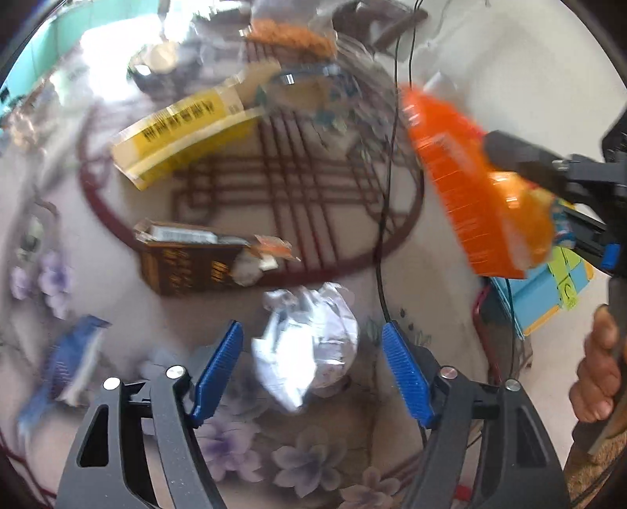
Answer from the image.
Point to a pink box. No pink box in this image.
Distance from camera to the yellow box @ (180, 133) minus distance to the point at (451, 209): what is it? 1.8 inches.
Estimate, in the real 3D scene, the distance from the point at (435, 295) to the point at (309, 71). 9.8 inches.
In this picture, how far from the camera is the point at (396, 402)? 6.9 inches.
Check: the bag @ (470, 184) nearer than 5.5 inches to camera? Yes.
